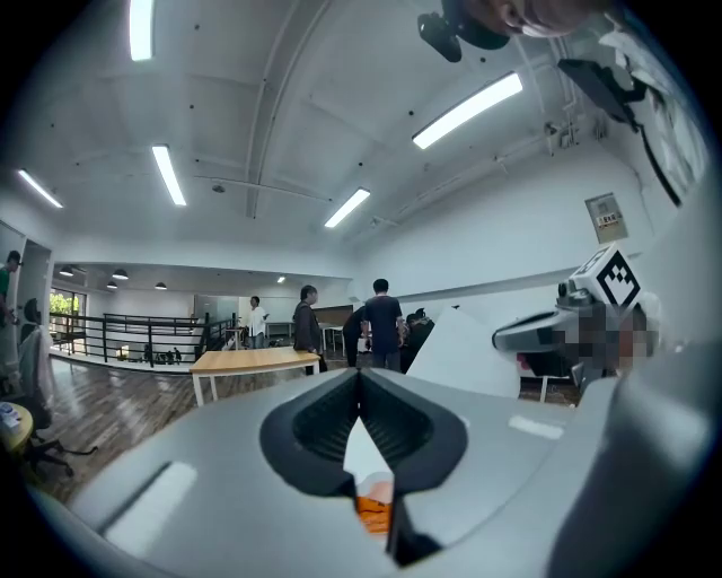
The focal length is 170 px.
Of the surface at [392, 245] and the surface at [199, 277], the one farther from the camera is the surface at [199, 277].
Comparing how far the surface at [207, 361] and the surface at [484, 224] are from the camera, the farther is the surface at [484, 224].
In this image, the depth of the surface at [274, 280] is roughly 4.76 metres.
